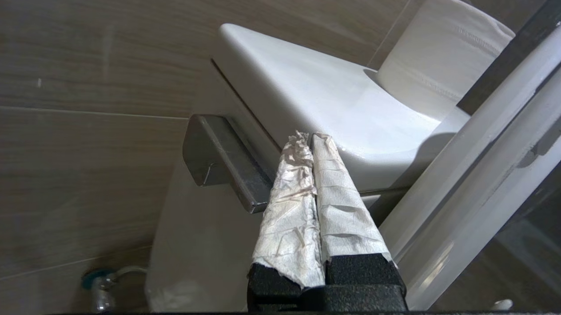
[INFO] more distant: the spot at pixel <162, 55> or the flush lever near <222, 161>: spot at pixel <162, 55>
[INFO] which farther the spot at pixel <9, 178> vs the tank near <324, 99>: spot at pixel <9, 178>
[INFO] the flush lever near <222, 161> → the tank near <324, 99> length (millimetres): 85
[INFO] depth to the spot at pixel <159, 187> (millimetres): 478
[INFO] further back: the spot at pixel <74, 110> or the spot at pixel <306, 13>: spot at pixel <306, 13>
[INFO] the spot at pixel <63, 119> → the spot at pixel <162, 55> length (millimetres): 133
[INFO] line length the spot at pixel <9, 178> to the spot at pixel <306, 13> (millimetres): 421
